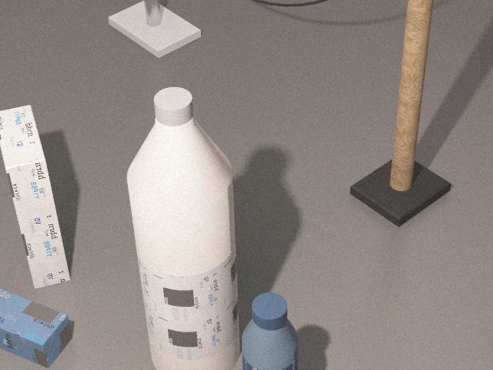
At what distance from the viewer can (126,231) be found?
1.120 metres

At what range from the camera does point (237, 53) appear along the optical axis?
1.370 meters

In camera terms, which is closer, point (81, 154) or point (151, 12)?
point (81, 154)

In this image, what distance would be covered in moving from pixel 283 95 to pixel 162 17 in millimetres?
235

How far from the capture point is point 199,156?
31.60 inches

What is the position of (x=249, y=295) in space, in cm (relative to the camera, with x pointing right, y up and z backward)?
(0.4, -11.5, -104.5)

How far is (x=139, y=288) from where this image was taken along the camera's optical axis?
105.6cm

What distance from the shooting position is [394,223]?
3.656ft

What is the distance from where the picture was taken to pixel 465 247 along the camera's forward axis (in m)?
1.089

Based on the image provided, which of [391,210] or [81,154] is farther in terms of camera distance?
[81,154]

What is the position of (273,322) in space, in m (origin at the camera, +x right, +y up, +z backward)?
(0.022, -0.115, -0.840)

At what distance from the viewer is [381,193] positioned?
1134 mm

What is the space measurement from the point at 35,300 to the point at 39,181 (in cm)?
14.8

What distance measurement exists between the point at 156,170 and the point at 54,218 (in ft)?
0.784

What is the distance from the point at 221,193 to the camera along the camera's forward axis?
819mm

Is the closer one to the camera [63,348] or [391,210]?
[63,348]

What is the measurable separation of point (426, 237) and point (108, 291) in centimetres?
35.0

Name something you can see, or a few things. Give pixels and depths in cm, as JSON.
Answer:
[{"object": "bottle", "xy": [269, 336], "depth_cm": 85.1}]
